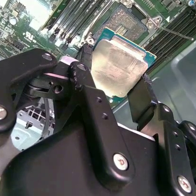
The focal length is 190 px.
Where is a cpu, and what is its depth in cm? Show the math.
Position in the image: (119, 65)
Endpoints: (92, 52), (139, 80)
Size in pixels = sqrt((139 - 92)^2 + (80 - 52)^2) = 55 px
Physical size ≈ 4.3 cm
Distance from the camera = focal length * physical size / size in pixels = 190 * 4.3 / 55 = 14.9 cm
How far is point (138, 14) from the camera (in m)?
0.247
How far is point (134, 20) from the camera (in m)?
0.251
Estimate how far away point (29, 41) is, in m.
0.270
